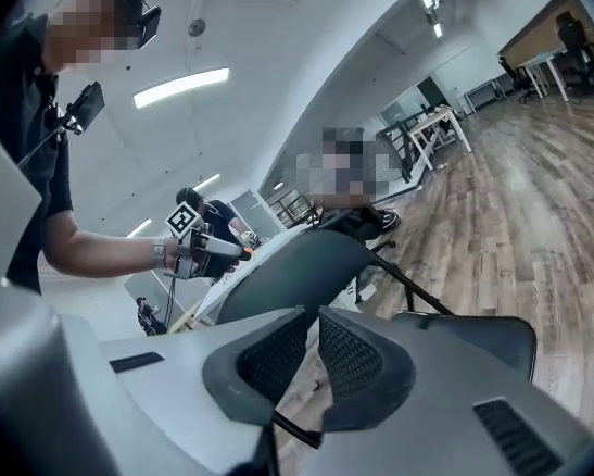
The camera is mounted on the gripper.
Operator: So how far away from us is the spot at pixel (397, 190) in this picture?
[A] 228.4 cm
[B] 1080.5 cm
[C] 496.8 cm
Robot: [A]
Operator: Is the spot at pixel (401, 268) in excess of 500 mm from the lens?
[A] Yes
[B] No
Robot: [A]
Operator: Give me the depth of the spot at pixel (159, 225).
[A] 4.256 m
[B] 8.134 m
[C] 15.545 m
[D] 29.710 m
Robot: [A]
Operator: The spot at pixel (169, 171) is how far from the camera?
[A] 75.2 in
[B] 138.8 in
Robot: [B]
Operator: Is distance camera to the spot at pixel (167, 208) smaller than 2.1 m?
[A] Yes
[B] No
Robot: [B]
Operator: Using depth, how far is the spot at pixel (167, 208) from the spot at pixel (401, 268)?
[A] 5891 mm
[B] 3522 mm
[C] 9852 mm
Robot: [A]
